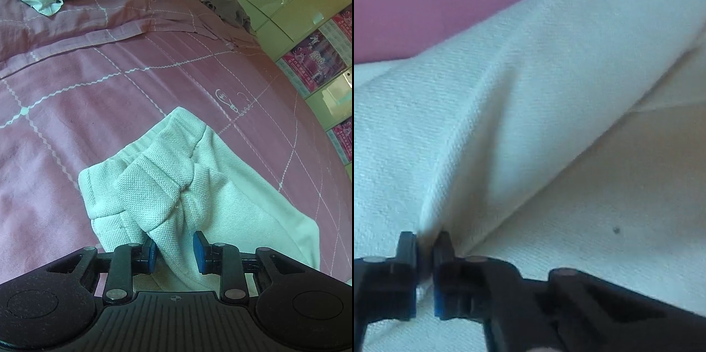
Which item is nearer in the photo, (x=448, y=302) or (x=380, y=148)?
(x=448, y=302)

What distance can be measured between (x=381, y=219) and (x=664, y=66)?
0.398ft

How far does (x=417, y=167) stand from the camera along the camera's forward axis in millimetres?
140

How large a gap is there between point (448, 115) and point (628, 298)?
9.1 centimetres

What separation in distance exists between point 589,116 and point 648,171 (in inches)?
1.46

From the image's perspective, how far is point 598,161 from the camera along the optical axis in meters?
0.161

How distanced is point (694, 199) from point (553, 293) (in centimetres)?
9.1

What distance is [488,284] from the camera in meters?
0.090

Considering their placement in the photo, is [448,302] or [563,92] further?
[563,92]

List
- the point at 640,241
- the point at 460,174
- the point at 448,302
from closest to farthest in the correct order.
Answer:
the point at 448,302
the point at 460,174
the point at 640,241

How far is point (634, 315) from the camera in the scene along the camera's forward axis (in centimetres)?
8.1

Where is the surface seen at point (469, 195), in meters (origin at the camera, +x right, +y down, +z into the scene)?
(-0.020, 0.006, 0.136)

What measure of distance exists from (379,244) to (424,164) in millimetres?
33

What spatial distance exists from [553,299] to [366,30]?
0.615ft

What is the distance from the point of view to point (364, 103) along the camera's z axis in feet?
0.471

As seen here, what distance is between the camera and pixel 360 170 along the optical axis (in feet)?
0.460

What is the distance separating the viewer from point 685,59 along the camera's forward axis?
165 mm

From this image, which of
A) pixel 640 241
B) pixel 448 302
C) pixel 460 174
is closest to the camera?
pixel 448 302

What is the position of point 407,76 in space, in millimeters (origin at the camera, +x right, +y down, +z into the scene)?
(-45, -37, 147)

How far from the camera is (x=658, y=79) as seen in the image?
0.163 meters

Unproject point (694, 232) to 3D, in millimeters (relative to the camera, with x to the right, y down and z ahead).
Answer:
(65, 22, 153)

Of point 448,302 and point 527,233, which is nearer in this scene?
point 448,302

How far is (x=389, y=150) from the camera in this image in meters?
0.141
